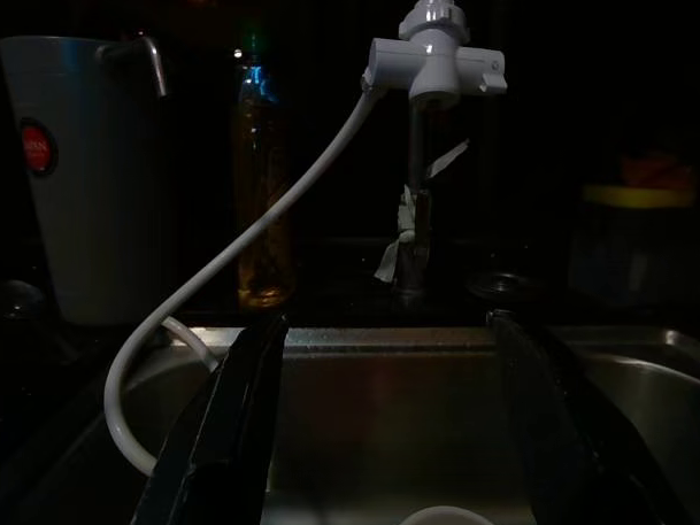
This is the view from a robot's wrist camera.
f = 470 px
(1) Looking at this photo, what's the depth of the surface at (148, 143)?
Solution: Roughly 39.8 cm from the viewpoint.
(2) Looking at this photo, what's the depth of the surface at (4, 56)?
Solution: Roughly 36.5 cm from the viewpoint.
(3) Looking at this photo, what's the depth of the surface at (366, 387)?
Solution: Roughly 44.9 cm from the viewpoint.
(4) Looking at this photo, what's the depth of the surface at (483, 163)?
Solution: Roughly 50.4 cm from the viewpoint.
